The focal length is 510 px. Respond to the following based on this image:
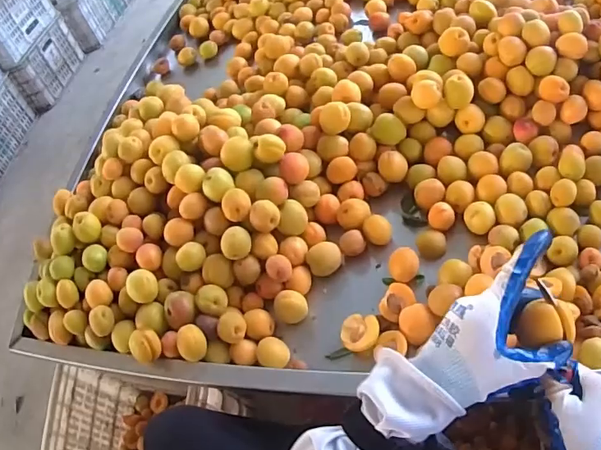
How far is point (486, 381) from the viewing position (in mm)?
349

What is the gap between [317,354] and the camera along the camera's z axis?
0.605 meters

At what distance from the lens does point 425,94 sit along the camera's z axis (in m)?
0.673

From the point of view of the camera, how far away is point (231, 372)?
573 mm

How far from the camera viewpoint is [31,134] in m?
1.840

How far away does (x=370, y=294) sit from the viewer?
0.629 metres

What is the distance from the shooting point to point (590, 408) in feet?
1.085

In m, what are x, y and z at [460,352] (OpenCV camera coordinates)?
(0.117, 0.097, 0.356)

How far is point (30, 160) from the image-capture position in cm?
172.6

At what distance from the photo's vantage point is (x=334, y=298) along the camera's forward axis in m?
0.649
